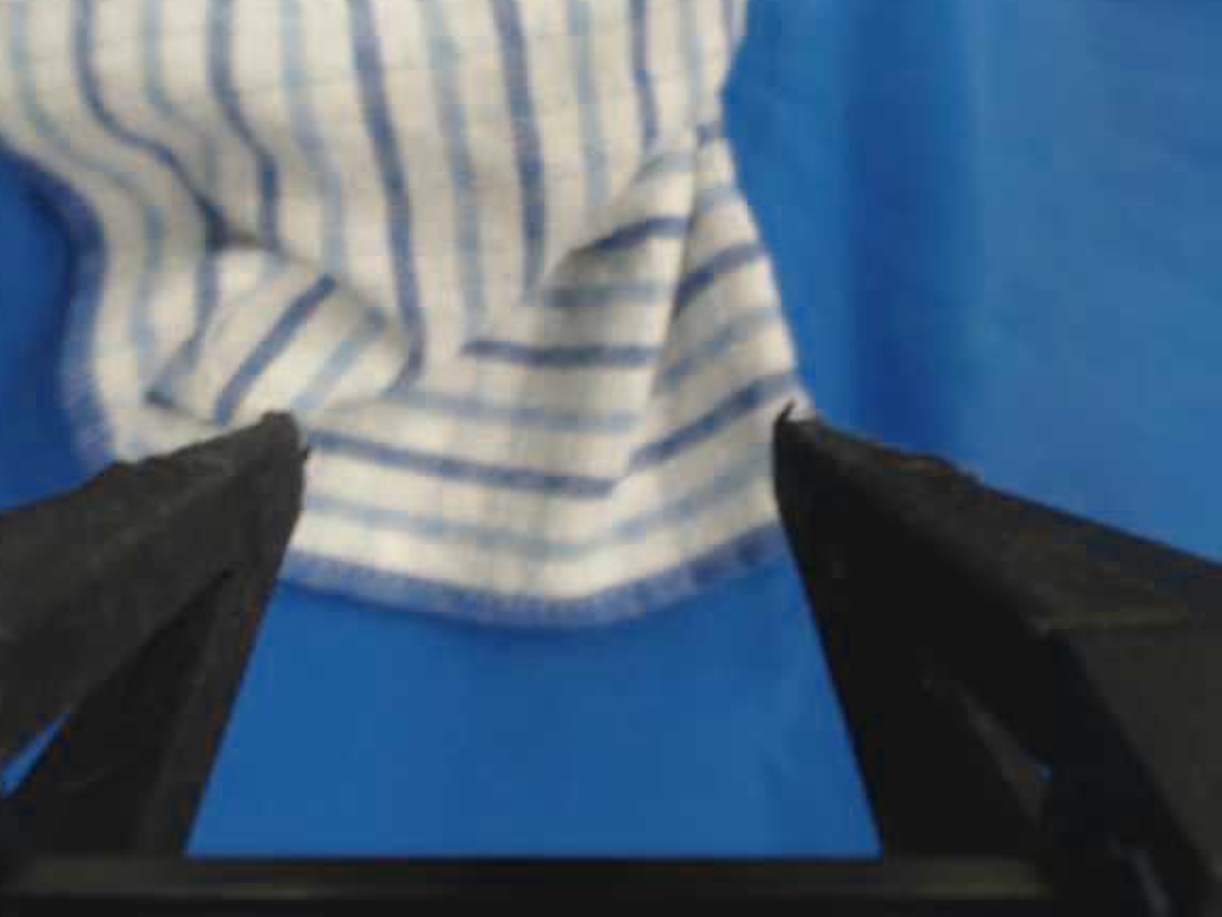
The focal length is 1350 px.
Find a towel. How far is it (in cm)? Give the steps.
Pixel: (371, 170)
Endpoints: (77, 263), (769, 263)
Size in the image = 769 - 77 = 692 px
Physical size ≈ 15.5 cm
Distance = focal length × physical size / size in the image = 1350 × 15.5 / 692 = 30.2 cm
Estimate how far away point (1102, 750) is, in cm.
8.7
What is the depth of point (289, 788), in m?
0.286
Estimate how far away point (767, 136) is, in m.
0.319
